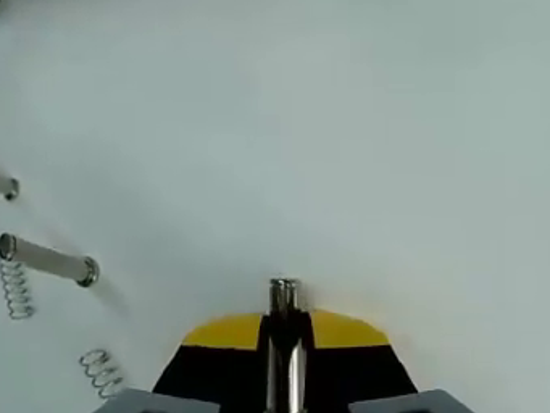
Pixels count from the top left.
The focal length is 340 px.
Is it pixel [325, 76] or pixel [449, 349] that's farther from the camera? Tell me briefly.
Of pixel [325, 76] and pixel [449, 349], the one with the larger depth is pixel [325, 76].
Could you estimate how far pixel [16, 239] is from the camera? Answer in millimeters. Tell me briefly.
The estimated depth of pixel [16, 239] from the camera is 113 mm.
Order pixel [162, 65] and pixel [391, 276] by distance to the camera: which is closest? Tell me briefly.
Between pixel [391, 276] and pixel [162, 65], the nearer to the camera turns out to be pixel [391, 276].
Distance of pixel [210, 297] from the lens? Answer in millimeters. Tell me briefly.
From the lens, pixel [210, 297] is about 147 mm away.
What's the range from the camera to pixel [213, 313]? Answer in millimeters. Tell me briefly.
Pixel [213, 313] appears at a camera distance of 144 mm.
